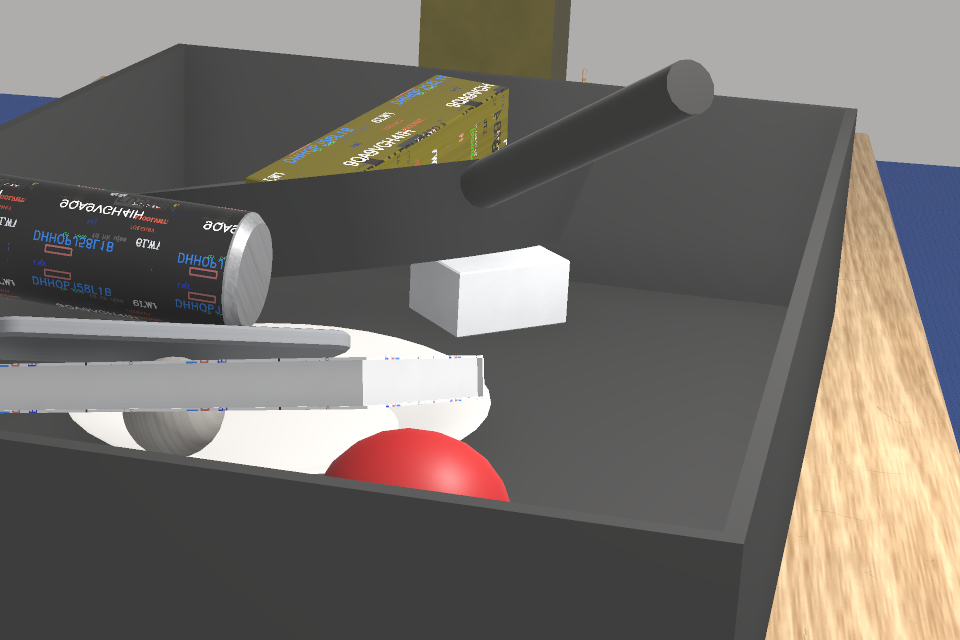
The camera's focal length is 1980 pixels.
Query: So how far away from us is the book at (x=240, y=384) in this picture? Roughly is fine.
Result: 662 millimetres
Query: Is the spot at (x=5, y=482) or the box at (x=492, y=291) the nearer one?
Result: the spot at (x=5, y=482)
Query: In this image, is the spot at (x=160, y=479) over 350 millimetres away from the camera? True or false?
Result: true
